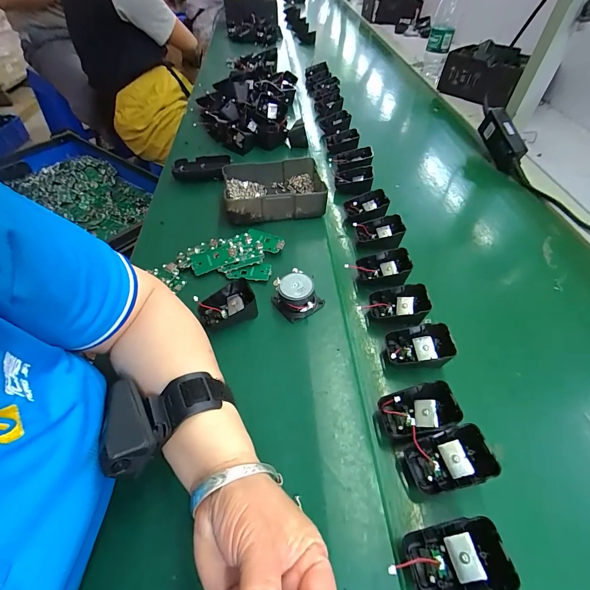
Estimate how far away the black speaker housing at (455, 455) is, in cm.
28.7
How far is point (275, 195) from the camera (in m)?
0.521
